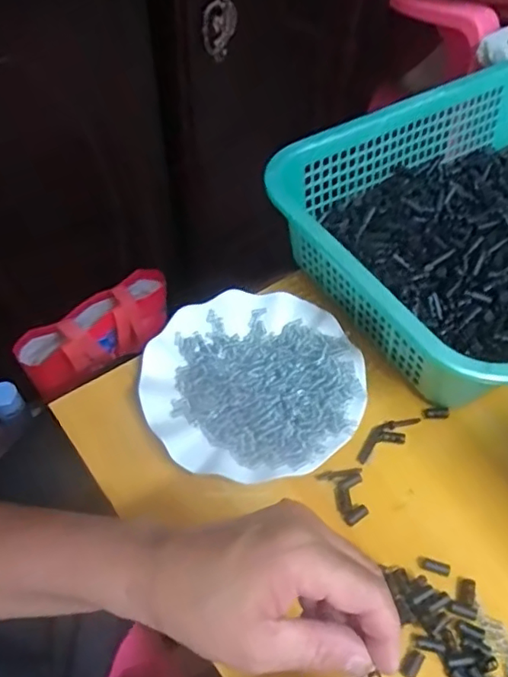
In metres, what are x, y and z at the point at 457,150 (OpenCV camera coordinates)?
(0.225, -0.204, 0.674)

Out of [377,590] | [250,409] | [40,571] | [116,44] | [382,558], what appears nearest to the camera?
[377,590]

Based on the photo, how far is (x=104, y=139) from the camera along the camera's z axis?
31.87 inches

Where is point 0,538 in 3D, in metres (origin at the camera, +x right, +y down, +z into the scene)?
(-0.138, 0.110, 0.314)

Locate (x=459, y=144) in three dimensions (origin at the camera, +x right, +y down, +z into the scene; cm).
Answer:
(22.7, -21.0, 67.2)

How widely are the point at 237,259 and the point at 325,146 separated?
46.5cm

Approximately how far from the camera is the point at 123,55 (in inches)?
28.87

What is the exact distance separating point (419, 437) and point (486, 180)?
0.309 meters

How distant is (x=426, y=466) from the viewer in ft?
1.538

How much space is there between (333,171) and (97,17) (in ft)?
1.075

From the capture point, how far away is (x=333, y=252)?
1.699ft

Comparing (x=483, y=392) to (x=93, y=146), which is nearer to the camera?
(x=483, y=392)

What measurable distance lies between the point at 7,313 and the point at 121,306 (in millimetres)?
180

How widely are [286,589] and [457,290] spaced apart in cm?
34.4

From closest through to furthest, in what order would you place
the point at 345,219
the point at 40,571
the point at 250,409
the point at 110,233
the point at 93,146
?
the point at 40,571
the point at 250,409
the point at 345,219
the point at 93,146
the point at 110,233

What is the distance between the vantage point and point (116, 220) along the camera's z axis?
903 mm

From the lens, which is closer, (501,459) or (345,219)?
(501,459)

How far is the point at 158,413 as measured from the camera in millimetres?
473

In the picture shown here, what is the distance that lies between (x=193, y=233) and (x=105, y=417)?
0.518 meters

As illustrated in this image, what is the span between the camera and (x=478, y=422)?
0.493 m

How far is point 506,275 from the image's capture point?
1.715ft

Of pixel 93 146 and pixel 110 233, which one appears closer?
pixel 93 146

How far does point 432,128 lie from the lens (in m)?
0.637
